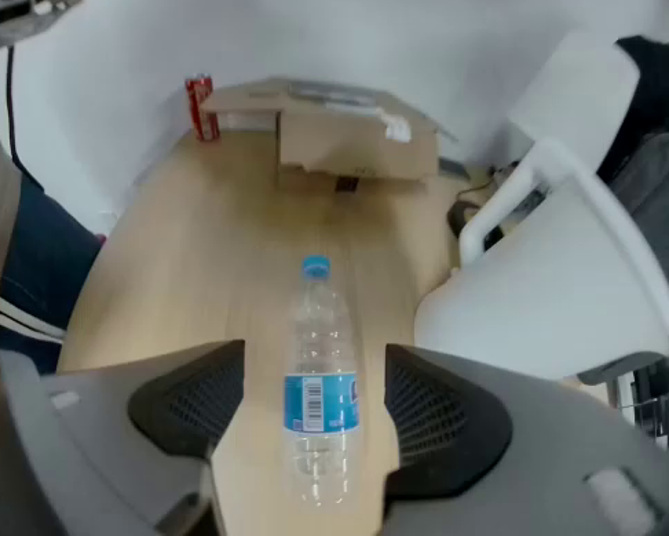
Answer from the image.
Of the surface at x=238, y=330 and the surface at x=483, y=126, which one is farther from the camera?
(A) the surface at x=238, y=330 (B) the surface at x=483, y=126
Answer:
B
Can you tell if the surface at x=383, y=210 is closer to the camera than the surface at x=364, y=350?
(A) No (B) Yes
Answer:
A
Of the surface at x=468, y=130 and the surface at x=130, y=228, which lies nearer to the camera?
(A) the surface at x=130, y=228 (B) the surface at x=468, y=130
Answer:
A
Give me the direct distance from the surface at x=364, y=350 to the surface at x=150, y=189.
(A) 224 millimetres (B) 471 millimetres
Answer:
B
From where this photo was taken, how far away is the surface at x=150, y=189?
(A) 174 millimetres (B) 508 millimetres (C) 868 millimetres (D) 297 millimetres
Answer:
D
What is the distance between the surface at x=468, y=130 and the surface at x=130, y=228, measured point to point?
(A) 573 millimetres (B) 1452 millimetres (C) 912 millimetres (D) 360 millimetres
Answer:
C
